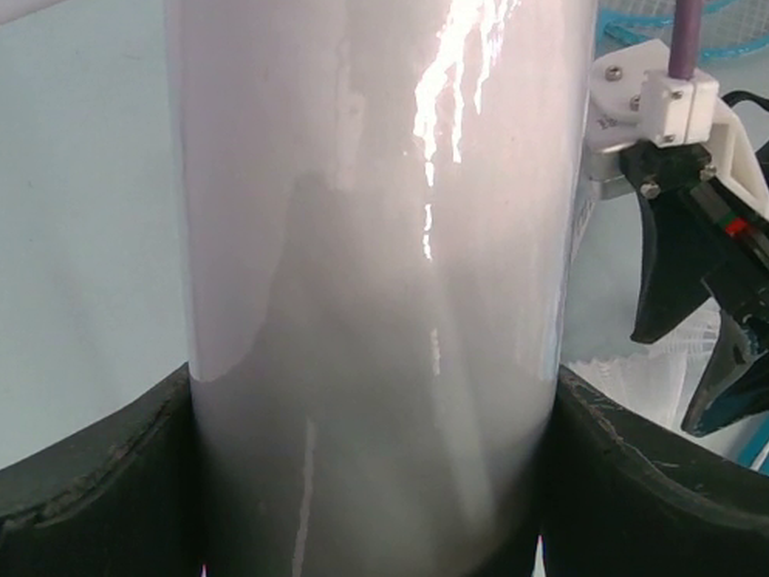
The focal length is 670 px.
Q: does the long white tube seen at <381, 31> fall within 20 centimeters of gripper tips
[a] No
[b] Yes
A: b
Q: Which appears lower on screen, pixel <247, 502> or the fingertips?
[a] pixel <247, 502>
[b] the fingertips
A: a
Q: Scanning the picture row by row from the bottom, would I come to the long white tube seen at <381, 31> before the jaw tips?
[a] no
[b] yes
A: a
